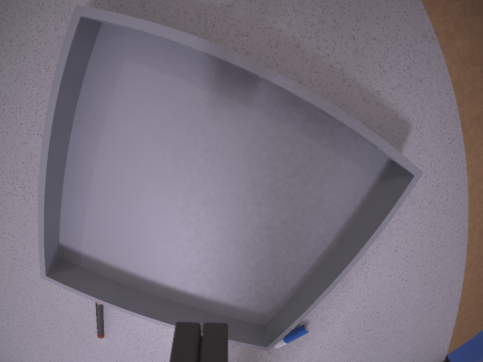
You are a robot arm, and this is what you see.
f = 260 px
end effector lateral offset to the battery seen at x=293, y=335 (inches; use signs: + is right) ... 3.3
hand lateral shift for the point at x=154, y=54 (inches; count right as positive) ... -1.3
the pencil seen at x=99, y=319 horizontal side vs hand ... left
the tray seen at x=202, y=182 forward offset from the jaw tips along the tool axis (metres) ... 0.097
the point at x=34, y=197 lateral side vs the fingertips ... left
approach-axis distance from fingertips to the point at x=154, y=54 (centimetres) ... 9.5
